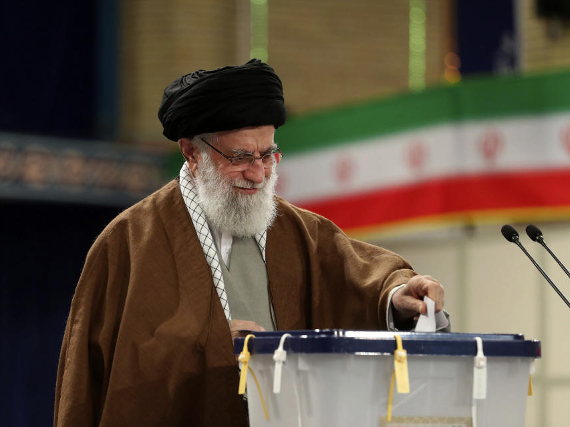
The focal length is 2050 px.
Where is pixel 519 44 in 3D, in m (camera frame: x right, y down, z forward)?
(1.67, -1.21, 14.64)

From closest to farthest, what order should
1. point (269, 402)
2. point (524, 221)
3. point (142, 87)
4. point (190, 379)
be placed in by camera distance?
point (269, 402) → point (190, 379) → point (524, 221) → point (142, 87)

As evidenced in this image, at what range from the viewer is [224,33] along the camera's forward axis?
1737 centimetres

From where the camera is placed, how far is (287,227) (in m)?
5.40

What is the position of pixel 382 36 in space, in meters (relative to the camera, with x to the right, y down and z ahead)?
(0.86, -1.56, 18.02)

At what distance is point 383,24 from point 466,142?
6231mm

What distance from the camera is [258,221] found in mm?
5215

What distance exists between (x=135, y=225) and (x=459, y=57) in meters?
11.3

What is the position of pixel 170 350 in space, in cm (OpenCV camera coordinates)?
(-27, 32, 477)

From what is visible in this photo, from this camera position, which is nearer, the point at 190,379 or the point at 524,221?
the point at 190,379

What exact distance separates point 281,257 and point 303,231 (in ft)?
0.45

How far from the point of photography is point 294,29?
17594 millimetres

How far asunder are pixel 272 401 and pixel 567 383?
7999 millimetres

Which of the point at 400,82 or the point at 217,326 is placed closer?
the point at 217,326

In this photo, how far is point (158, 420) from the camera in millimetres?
4753

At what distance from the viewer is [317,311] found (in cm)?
520

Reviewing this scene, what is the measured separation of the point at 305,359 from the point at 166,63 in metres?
13.3

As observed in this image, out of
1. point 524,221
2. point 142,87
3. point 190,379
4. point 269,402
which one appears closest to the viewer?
point 269,402

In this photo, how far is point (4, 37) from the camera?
16559 mm

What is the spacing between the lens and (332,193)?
1363 cm

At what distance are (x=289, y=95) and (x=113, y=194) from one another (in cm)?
178

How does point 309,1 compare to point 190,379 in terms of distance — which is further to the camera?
point 309,1

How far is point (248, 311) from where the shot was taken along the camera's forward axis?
16.7 ft
